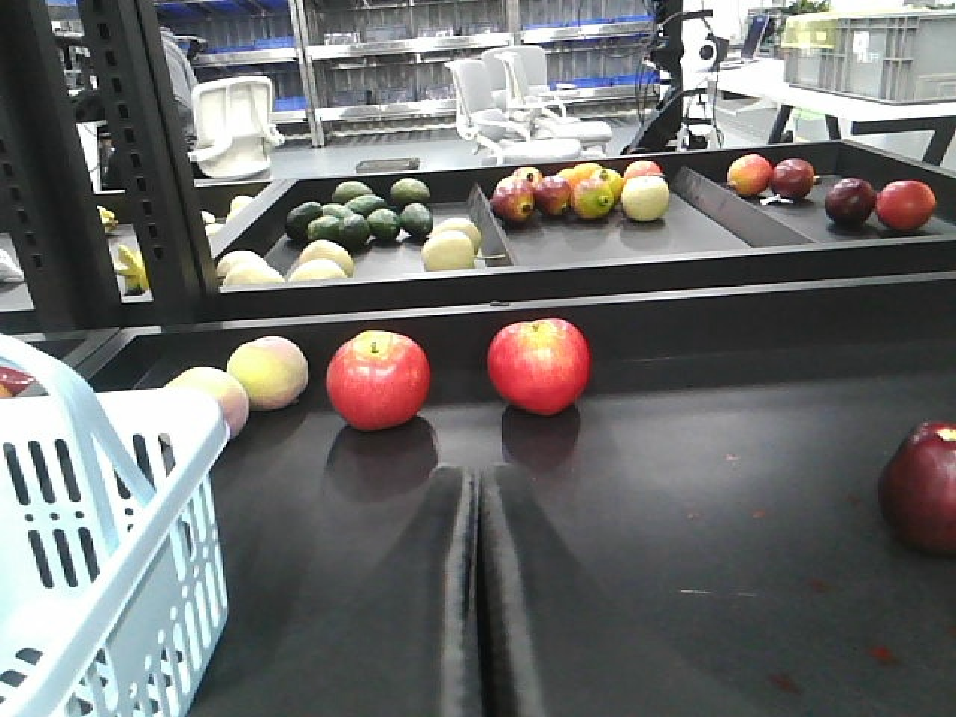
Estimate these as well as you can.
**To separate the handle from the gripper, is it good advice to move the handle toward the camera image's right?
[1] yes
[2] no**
2

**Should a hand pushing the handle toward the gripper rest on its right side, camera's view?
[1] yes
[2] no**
2

